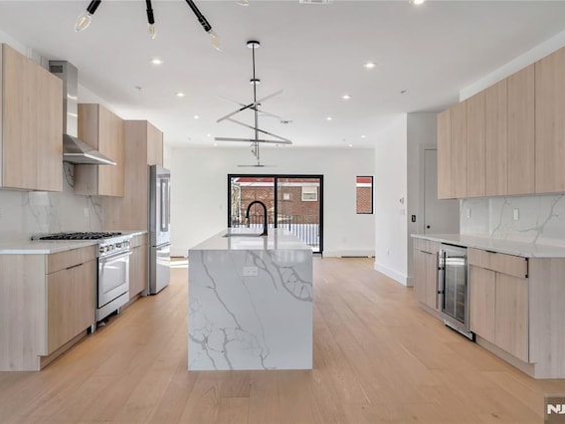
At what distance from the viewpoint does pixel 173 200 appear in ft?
31.1

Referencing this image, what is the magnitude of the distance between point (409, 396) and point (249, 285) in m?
1.35

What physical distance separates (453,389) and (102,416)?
2.25 meters

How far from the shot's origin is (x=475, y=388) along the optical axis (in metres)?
2.60

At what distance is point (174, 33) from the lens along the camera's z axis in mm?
3393

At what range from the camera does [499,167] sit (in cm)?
353

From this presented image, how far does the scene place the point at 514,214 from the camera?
12.7 feet

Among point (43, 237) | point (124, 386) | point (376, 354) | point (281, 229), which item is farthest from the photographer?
point (281, 229)

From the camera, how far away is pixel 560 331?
274 cm

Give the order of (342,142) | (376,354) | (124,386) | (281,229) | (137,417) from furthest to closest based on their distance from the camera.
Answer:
1. (342,142)
2. (281,229)
3. (376,354)
4. (124,386)
5. (137,417)

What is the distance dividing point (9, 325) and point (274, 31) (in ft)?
10.5

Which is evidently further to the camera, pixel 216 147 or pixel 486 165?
pixel 216 147

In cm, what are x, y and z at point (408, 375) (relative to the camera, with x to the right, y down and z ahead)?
(93, 121, 280)

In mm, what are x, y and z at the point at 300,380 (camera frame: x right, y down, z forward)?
(133, 1214, 2738)

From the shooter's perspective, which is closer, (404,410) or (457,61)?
(404,410)

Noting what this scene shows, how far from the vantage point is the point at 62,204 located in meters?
4.46

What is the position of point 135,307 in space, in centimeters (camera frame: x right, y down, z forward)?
(-187, 122, 490)

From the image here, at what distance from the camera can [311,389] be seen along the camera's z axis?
260 cm

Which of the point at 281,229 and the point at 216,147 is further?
the point at 216,147

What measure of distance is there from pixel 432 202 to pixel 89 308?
16.8 feet

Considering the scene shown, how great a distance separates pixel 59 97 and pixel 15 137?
0.83 m

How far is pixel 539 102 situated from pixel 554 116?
22cm

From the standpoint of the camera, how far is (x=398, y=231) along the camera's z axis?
6538 millimetres
